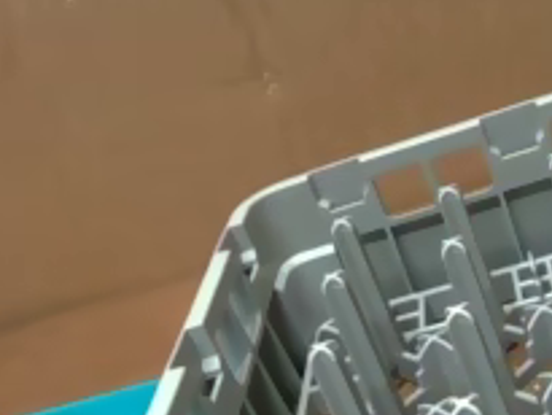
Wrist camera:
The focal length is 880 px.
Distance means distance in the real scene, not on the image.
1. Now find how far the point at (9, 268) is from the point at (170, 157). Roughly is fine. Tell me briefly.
The distance is about 17 centimeters.
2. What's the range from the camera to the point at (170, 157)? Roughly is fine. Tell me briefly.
Roughly 64 centimeters from the viewpoint.
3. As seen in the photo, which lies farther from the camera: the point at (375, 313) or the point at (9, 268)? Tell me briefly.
I think the point at (9, 268).
